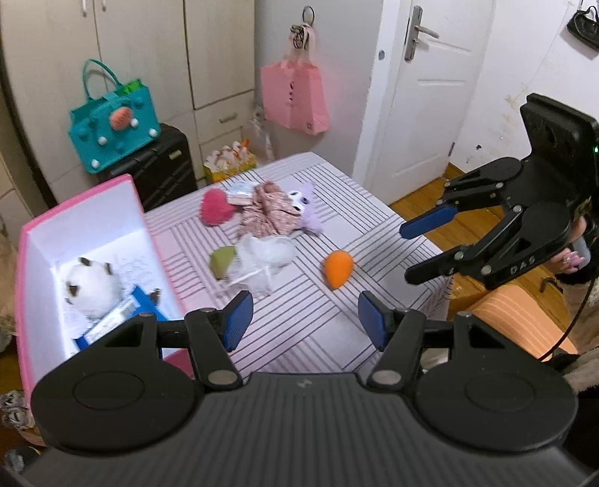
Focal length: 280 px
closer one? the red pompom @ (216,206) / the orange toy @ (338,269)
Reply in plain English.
The orange toy is the nearer one.

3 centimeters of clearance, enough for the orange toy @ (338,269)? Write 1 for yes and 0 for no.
0

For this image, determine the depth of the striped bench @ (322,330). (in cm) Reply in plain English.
Depth: 33.1 centimeters.

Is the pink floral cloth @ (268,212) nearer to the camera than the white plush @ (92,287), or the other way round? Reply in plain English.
That's the white plush.

